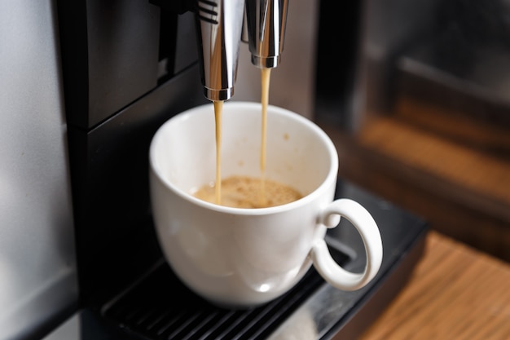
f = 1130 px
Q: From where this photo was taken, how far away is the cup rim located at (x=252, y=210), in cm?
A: About 47.7 centimeters.
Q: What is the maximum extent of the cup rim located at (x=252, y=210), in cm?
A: About 8.3 centimeters.
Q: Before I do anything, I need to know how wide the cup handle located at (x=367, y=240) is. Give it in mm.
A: I'd say 30 millimeters.
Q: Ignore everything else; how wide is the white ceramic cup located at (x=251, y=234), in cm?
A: Looks like 9.2 centimeters.
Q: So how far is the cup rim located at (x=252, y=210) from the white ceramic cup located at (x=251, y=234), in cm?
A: About 1.2 centimeters apart.
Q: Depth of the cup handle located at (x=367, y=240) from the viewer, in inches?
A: It's about 19.1 inches away.
